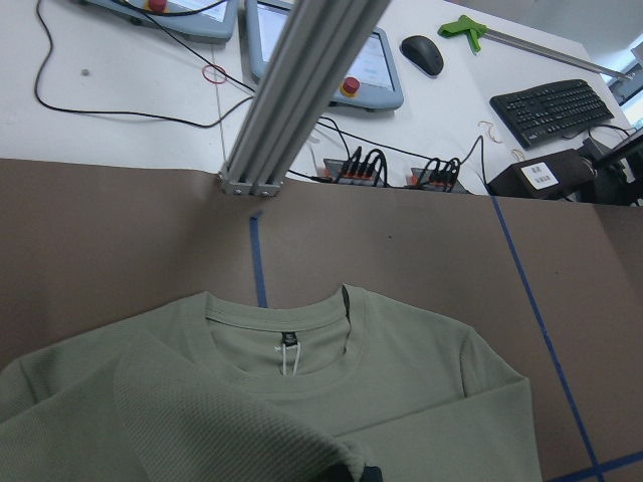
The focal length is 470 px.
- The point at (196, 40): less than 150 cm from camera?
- yes
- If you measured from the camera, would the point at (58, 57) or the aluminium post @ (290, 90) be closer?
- Looks like the aluminium post @ (290, 90).
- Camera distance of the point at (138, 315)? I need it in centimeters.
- About 43.5 cm from the camera.
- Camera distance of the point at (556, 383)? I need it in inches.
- Close to 23.9 in.
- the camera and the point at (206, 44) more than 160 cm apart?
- no
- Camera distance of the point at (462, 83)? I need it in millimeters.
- I'd estimate 1056 mm.
